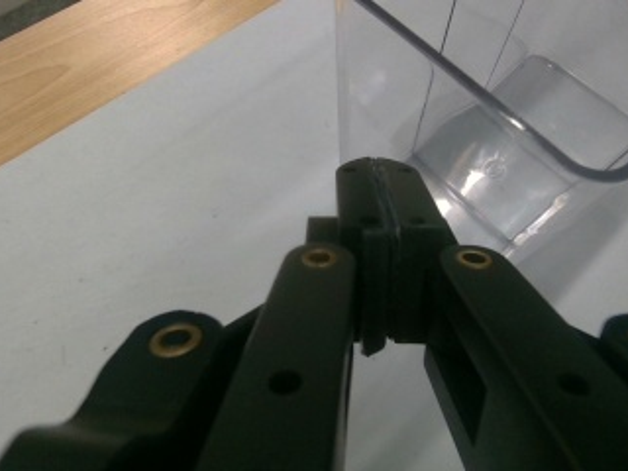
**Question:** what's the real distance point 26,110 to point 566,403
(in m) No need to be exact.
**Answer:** About 0.26 meters

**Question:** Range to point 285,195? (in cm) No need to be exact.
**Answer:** About 18 centimeters

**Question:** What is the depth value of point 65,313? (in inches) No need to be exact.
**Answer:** About 6 inches

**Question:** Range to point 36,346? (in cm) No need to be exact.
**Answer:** About 16 centimeters

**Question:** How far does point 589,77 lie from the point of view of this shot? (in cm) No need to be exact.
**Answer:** About 19 centimeters

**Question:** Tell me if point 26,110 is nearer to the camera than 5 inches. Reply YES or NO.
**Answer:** NO

